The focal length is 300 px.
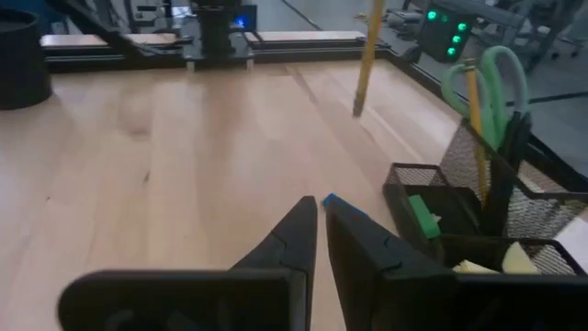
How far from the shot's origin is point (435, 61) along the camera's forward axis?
10.439ft

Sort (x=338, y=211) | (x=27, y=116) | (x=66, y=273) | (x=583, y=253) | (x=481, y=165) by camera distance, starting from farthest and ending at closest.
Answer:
(x=27, y=116) → (x=583, y=253) → (x=481, y=165) → (x=66, y=273) → (x=338, y=211)

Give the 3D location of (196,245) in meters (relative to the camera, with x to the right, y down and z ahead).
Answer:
(-0.088, 0.071, 0.263)

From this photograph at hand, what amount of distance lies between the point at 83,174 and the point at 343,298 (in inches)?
13.26

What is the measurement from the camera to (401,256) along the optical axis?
64mm

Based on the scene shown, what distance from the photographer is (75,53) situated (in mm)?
504

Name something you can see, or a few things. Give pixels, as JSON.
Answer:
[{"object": "black mesh organizer", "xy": [459, 216]}]

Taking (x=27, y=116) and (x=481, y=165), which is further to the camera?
(x=27, y=116)

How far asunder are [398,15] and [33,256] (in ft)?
14.672

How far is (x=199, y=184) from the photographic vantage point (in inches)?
12.58

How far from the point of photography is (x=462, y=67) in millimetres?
263

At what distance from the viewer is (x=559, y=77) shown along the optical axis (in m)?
2.999

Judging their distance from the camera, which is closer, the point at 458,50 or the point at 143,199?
the point at 143,199

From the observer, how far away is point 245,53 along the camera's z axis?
1.790 feet

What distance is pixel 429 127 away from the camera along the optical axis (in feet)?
1.482

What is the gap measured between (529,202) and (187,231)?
0.910ft

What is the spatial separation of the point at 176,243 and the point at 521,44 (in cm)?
398.1

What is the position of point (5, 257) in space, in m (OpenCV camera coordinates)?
(-0.235, 0.076, 0.239)
